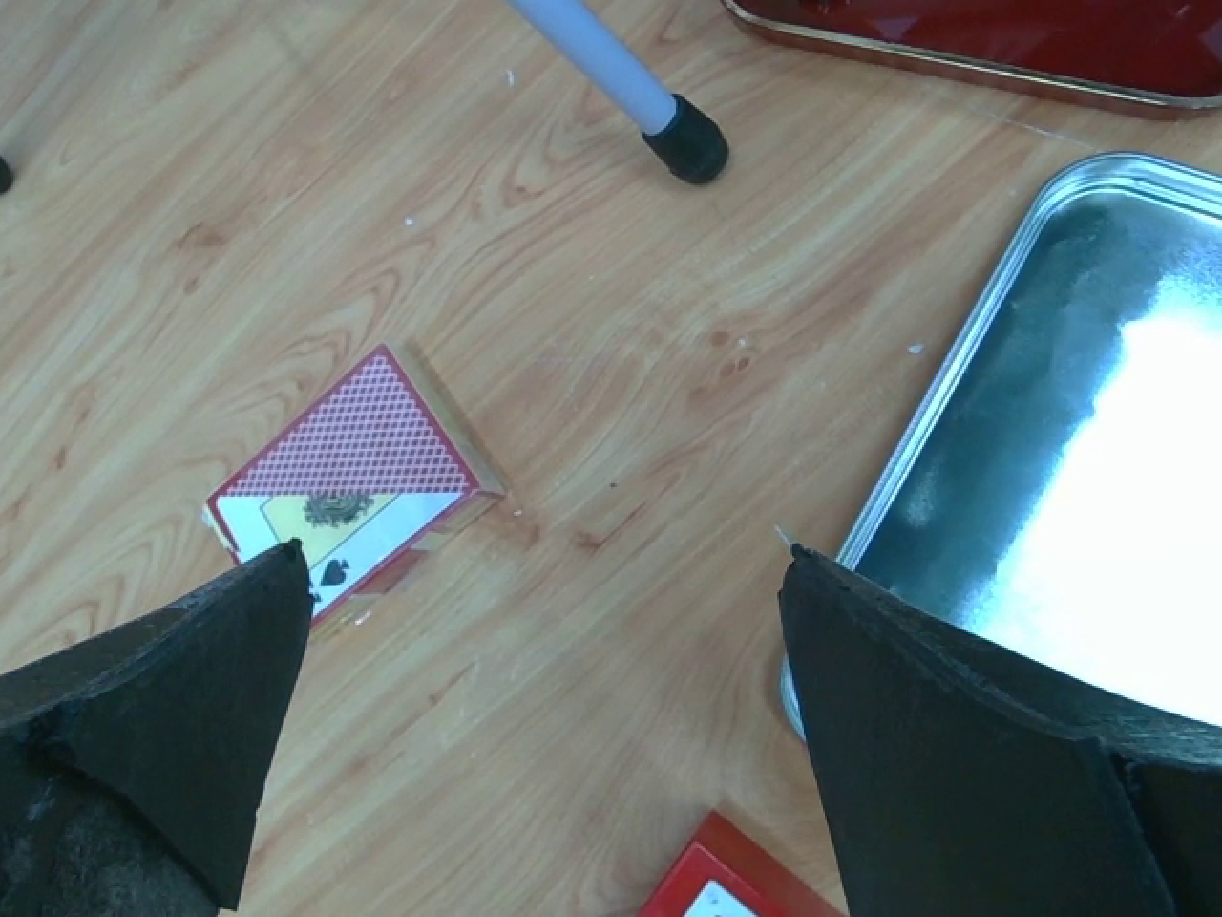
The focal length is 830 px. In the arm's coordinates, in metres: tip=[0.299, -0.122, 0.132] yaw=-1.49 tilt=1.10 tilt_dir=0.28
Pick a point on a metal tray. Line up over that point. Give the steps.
Metal tray: at (1100, 516)
Spot straight below the gripper: (683, 585)
Error right in the picture: about 0.115 m
Error up in the picture: about 0.018 m
Picture right, in the arm's axes = (cos(yaw), sin(yaw)) = (cos(-1.49), sin(-1.49)) = (0.081, -0.997)
Picture up, in the arm's axes = (-sin(yaw), cos(yaw)) = (0.997, 0.081)
Move = error right * picture right + error up * picture up = 0.115 * (0.081, -0.997) + 0.018 * (0.997, 0.081) = (0.027, -0.113) m
Target = tip + move = (0.299, -0.122) + (0.027, -0.113) = (0.326, -0.235) m
Length of the move = sqrt(0.027^2 + (-0.113)^2) = 0.116 m
Lined up already (within 0.02 m)? 0.116 >= 0.02, so no
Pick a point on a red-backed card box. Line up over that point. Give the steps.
Red-backed card box: at (371, 482)
Spot straight below the gripper: (683, 585)
Error right in the picture: about -0.100 m
Error up in the picture: about 0.034 m
Picture right, in the arm's axes = (cos(yaw), sin(yaw)) = (cos(-1.49), sin(-1.49)) = (0.081, -0.997)
Picture up, in the arm's axes = (-sin(yaw), cos(yaw)) = (0.997, 0.081)
Move = error right * picture right + error up * picture up = -0.100 * (0.081, -0.997) + 0.034 * (0.997, 0.081) = (0.026, 0.102) m
Target = tip + move = (0.299, -0.122) + (0.026, 0.102) = (0.325, -0.020) m
Length of the move = sqrt(0.026^2 + 0.102^2) = 0.105 m
Lined up already (within 0.02 m)? 0.105 >= 0.02, so no
